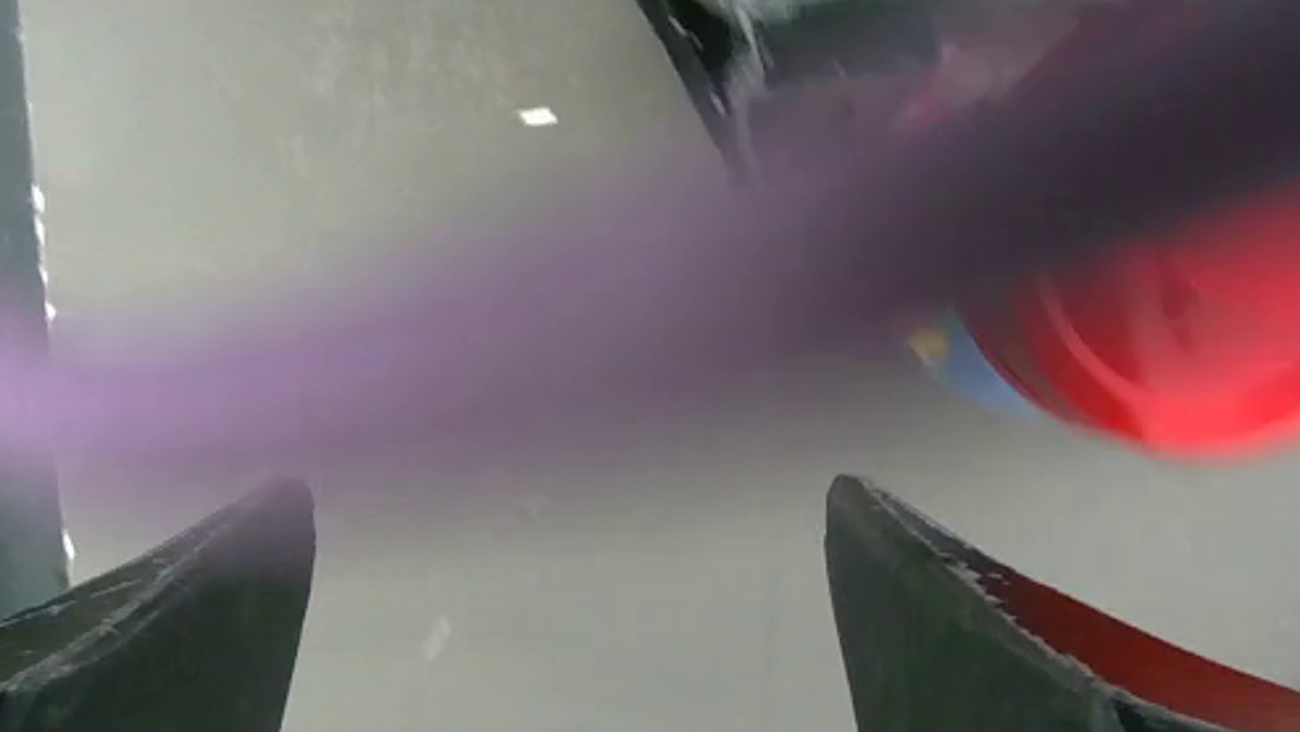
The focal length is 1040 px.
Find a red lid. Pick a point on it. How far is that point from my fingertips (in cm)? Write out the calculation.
Where the fingertips would meet: pixel (568, 504), depth ≈ 14.9 cm
Red lid: pixel (1222, 335), depth ≈ 14.2 cm
Forward = object depth - fingertip depth = 14.2 - 14.9 = -0.7 cm
Right of the fingertips ≈ 9.1 cm
Down from the fingertips ≈ -2.4 cm
Total distance = √(forward² + right² + down²) = √((-0.7)² + 9.1² + (-2.4)²) = 9.4 cm
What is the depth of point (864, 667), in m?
0.128
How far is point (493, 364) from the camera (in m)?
0.258
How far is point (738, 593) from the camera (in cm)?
27.6
